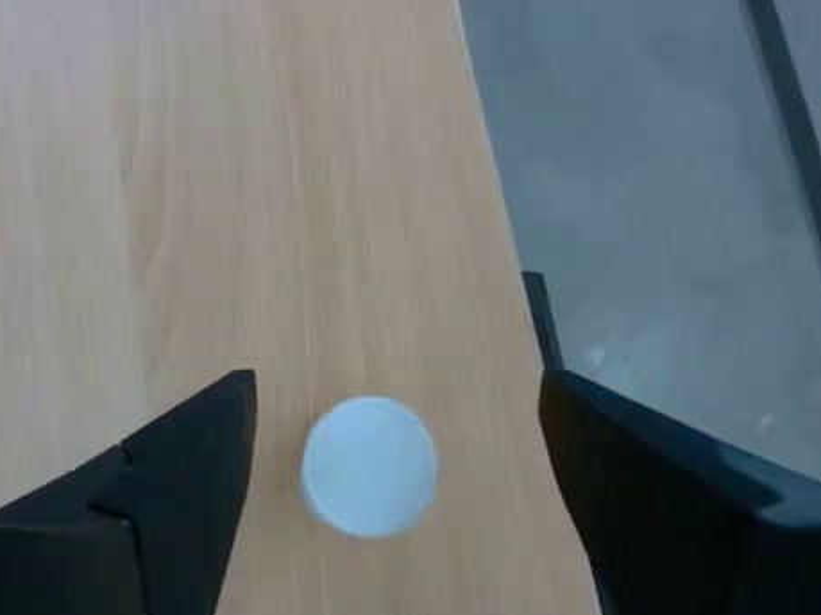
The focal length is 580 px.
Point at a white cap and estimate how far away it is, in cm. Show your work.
Pixel: (371, 467)
Endpoints: (370, 397), (370, 537)
Span in the image = 537 - 397 = 140 px
Actual span ≈ 2.6 cm
Depth = focal length · actual span / span in the image = 580 · 2.6 / 140 = 10.8 cm
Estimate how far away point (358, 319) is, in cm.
18.0
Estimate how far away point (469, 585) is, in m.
0.167
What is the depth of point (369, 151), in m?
0.191
